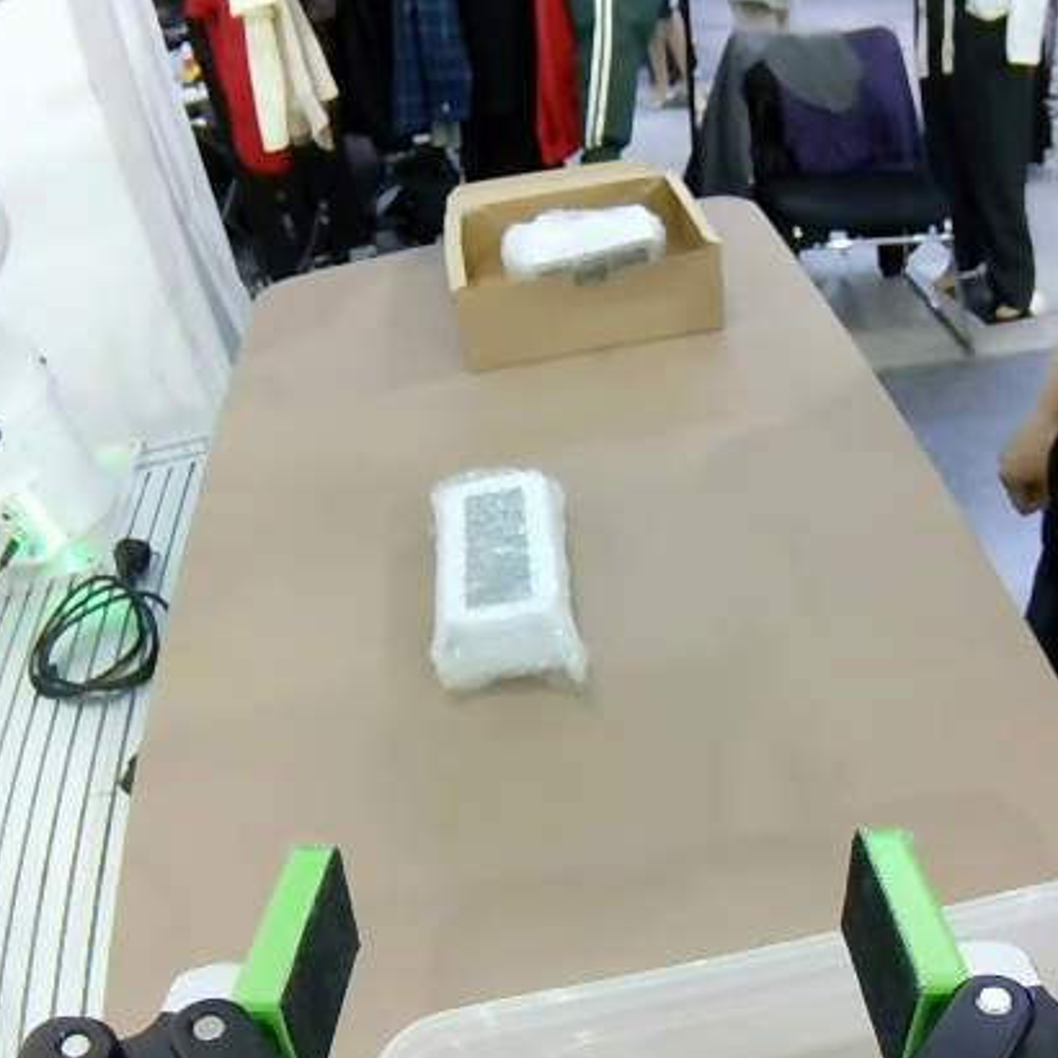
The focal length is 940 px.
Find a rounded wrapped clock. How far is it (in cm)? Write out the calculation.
Position in the image: (584, 241)
Opposite edges: (501, 249), (665, 237)
Span in pixels = √((665 - 501)² + (249 - 237)²) = 164 px
True span ≈ 15.6 cm
Distance from the camera = focal length · true span / span in pixels = 940 · 15.6 / 164 = 89.4 cm
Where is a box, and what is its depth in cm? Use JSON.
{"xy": [584, 313], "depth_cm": 81.5}
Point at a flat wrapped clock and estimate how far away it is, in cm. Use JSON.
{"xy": [507, 576], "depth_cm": 57.6}
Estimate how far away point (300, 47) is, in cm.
170.9
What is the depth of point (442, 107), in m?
1.66
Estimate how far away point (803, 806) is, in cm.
50.4
